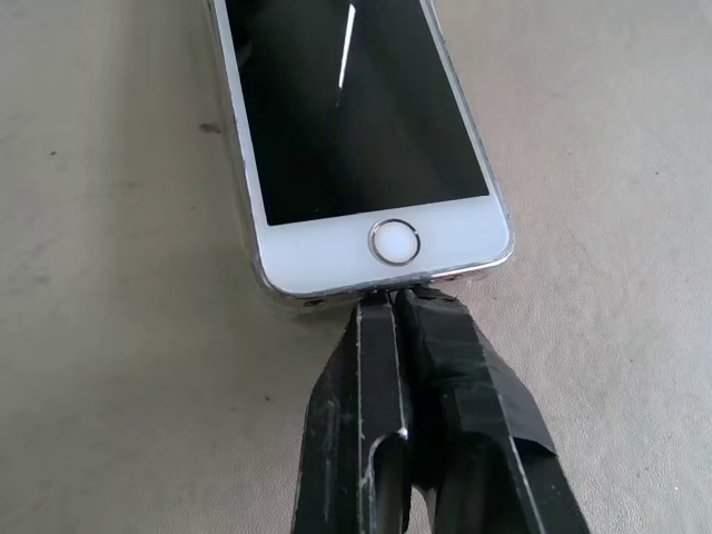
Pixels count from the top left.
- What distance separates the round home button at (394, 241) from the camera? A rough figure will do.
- 9 cm.
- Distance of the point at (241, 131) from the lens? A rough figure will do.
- 9 cm.
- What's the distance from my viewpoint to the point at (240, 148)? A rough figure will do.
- 9 cm.
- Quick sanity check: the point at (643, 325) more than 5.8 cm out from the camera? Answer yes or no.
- Yes.
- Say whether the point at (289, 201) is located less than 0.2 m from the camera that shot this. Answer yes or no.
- Yes.
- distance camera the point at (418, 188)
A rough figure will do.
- 10 cm.
